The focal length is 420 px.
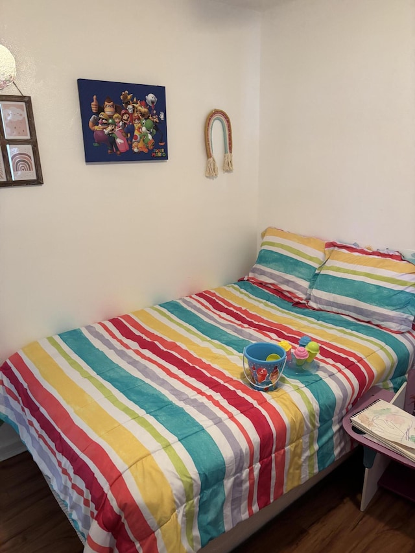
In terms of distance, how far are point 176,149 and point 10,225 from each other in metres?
1.08

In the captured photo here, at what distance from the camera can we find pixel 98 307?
2.45m

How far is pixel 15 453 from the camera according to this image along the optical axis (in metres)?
2.24

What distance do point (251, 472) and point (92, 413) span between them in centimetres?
62

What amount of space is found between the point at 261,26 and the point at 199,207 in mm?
1281

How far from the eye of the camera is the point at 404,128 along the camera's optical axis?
87.4 inches

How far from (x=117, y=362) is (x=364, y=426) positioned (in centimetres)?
111

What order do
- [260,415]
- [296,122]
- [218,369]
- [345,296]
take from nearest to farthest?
[260,415] < [218,369] < [345,296] < [296,122]

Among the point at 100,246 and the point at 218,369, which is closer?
the point at 218,369

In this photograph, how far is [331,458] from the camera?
5.86 ft

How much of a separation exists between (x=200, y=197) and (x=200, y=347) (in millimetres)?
1104

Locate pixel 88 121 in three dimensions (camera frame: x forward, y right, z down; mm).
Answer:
(2166, -615, -801)

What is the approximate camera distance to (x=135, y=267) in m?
2.55

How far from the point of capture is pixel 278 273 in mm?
2725

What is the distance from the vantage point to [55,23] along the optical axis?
6.56 ft

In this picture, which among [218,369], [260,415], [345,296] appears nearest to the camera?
[260,415]

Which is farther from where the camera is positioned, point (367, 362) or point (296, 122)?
point (296, 122)

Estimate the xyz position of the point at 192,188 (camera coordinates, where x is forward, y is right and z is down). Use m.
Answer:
(2.71, -0.10, -0.57)

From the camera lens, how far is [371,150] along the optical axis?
2.38m

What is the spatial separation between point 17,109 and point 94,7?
669mm

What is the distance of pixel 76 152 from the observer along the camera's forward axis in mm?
2191

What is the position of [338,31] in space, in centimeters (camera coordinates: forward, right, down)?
(239, 75, -140)

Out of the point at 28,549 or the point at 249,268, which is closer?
the point at 28,549
